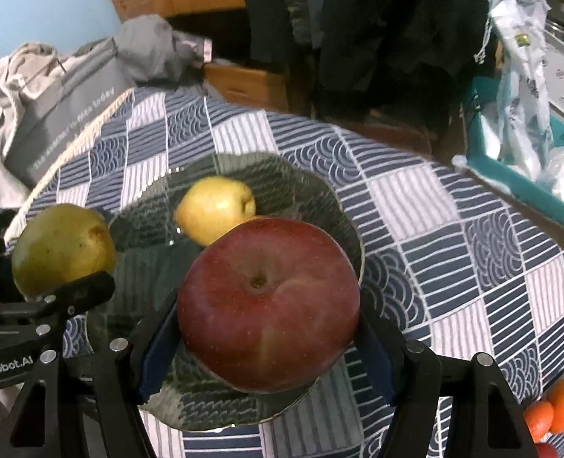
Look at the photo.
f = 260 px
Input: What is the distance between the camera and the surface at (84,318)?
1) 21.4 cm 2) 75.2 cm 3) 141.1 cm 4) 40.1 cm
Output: 1)
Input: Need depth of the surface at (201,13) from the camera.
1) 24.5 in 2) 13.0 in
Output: 1)
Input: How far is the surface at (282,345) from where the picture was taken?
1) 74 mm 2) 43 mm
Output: 1)
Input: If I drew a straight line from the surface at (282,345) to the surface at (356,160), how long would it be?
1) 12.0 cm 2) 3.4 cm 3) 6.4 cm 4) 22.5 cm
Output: 4)
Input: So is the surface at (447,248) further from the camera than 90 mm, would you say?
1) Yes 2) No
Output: 1)
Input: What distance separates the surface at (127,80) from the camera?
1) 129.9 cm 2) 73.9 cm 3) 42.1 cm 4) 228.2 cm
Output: 3)
